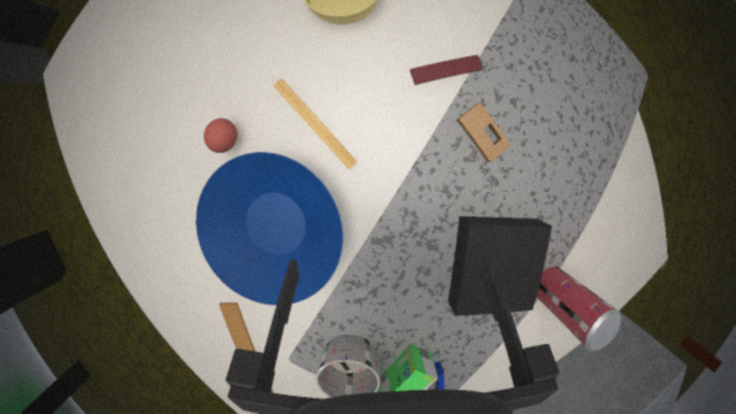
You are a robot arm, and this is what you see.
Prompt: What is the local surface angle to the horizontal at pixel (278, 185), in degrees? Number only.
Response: 40

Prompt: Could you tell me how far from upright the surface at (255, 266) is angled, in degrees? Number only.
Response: 50

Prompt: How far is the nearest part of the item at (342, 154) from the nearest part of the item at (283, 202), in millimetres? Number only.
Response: 42

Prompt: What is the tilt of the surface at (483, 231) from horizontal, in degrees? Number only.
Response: 0

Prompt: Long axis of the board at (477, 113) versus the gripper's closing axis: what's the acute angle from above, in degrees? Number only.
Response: 50

